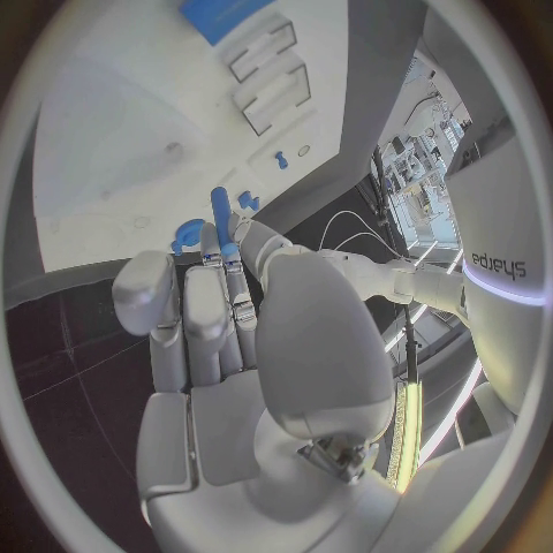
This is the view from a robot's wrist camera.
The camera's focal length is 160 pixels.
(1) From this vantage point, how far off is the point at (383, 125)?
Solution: 0.235 metres
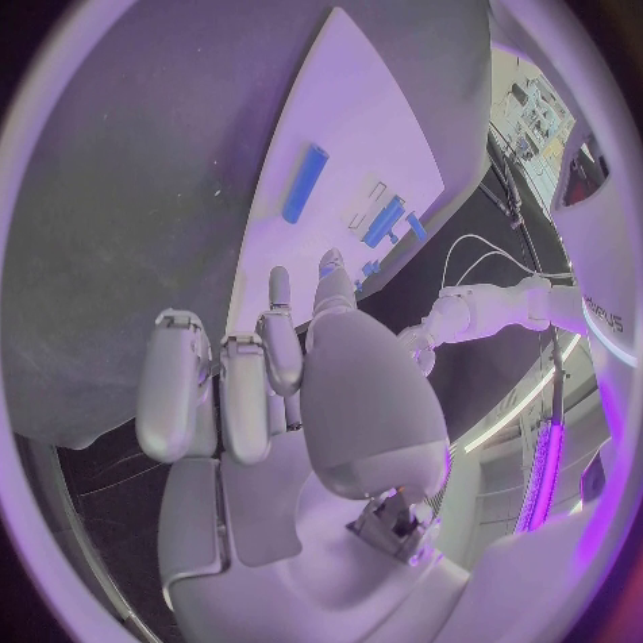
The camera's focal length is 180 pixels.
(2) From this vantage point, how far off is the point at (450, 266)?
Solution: 0.646 metres
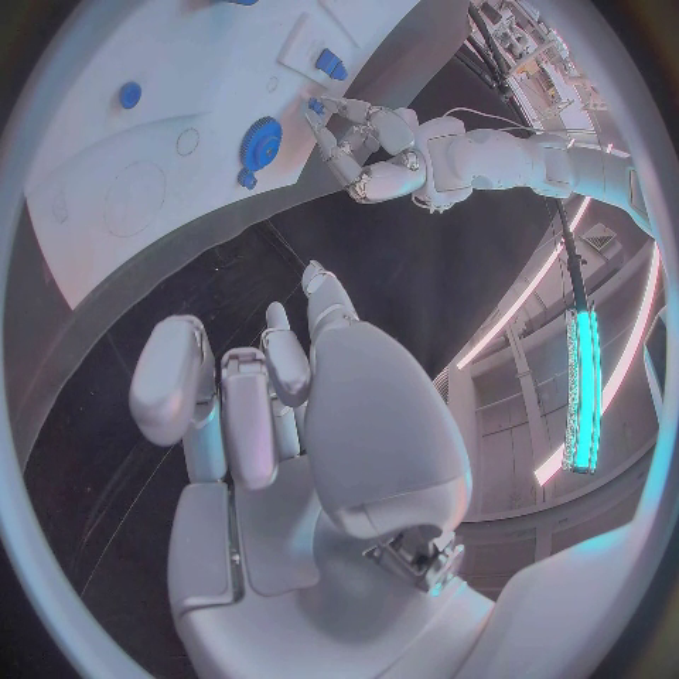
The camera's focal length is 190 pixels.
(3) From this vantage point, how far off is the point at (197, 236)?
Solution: 0.209 metres
